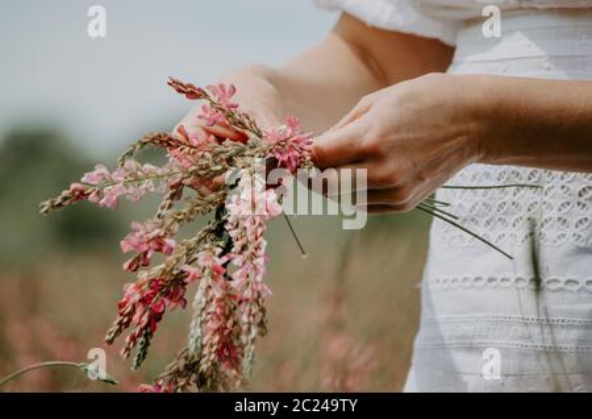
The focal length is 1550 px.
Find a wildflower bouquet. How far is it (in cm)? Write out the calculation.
Location: (215, 248)
Endpoints: (171, 390), (230, 86)
Span in the image = √((230 - 171)² + (390 - 86)²) = 310 px
True span ≈ 25.0 cm
Distance from the camera = focal length · true span / span in the image = 1550 · 25.0 / 310 = 125.0 cm
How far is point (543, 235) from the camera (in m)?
1.528
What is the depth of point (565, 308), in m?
1.508
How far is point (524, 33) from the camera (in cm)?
158.8
